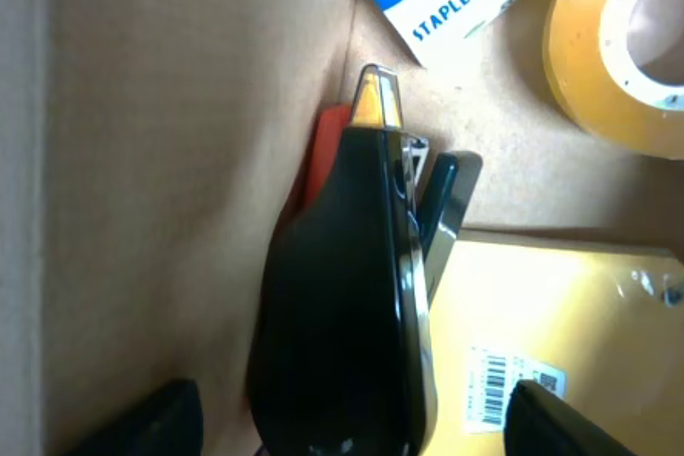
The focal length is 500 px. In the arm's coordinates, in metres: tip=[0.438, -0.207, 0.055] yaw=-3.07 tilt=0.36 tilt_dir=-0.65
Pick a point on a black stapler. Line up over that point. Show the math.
Black stapler: pixel (338, 322)
Spot straight below the gripper: (361, 374)
Offset right in the picture ≈ -0.006 m
Offset up in the picture ≈ 0.009 m
Picture right, in the arm's axes = (cos(yaw), sin(yaw)) = (cos(-3.07), sin(-3.07)) = (-0.997, -0.072)
Picture up, in the arm's axes = (-sin(yaw), cos(yaw)) = (0.072, -0.997)
Move = offset right × picture right + offset up × picture up = -0.006 × (-0.997, -0.072) + 0.009 × (0.072, -0.997) = (0.007, -0.009) m
Goal = tip + move = (0.438, -0.207) + (0.007, -0.009) = (0.445, -0.216) m
Distance to move = √(0.007² + (-0.009)²) = 0.011 m
Lined up before the move (within 0.02 m)? 0.011 < 0.02, so yes
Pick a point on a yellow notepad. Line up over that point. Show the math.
Yellow notepad: pixel (592, 355)
Spot straight below the gripper: (361, 374)
Offset right in the picture ≈ 0.052 m
Offset up in the picture ≈ -0.005 m (measured in the arm's xy plane; from this camera angle, the point appears above the landing spot)
Picture right, in the arm's axes = (cos(yaw), sin(yaw)) = (cos(-3.07), sin(-3.07)) = (-0.997, -0.072)
Picture up, in the arm's axes = (-sin(yaw), cos(yaw)) = (0.072, -0.997)
Move = offset right × picture right + offset up × picture up = 0.052 × (-0.997, -0.072) + (-0.005) × (0.072, -0.997) = (-0.052, 0.001) m
Goal = tip + move = (0.438, -0.207) + (-0.052, 0.001) = (0.386, -0.206) m
Distance to move = √((-0.052)² + 0.001²) = 0.052 m
Lined up before the move (within 0.02 m)? 0.052 ≥ 0.02, so no
